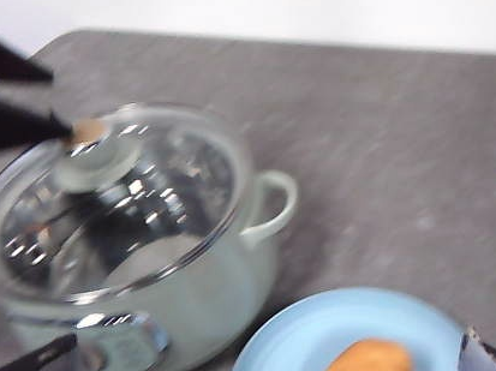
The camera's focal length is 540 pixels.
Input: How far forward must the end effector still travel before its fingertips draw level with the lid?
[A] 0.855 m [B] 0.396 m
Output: [B] 0.396 m
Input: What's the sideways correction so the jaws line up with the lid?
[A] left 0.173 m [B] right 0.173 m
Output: [A] left 0.173 m
